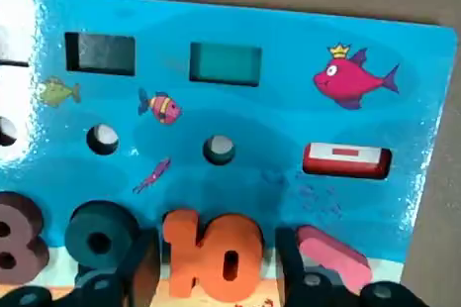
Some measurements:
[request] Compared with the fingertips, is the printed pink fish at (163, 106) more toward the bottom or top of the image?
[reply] Top.
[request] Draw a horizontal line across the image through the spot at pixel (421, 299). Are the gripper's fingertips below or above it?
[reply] Above.
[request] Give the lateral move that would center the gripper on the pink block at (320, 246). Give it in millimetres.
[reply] 42 mm right.
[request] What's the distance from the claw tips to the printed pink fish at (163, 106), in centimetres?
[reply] 6.0 cm.
